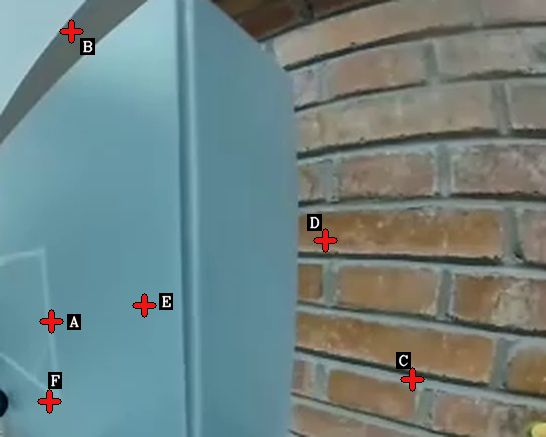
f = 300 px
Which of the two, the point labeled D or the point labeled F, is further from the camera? Given the point labeled D and the point labeled F, the farther one from the lens is the point labeled D.
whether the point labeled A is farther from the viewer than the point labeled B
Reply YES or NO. NO
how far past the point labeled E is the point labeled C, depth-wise Behind the point labeled E, at a greater camera distance, sits the point labeled C, by 0.247 m.
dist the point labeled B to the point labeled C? Going straight from the point labeled B to the point labeled C covers 0.747 m.
